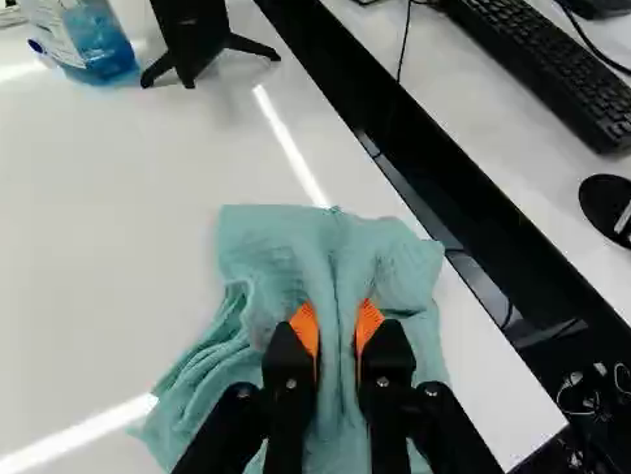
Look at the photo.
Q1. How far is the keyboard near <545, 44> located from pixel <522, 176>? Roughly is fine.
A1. ~20 cm.

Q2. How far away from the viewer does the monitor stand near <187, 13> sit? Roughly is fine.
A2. ~26 cm.

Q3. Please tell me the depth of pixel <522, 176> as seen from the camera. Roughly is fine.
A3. ~30 cm.

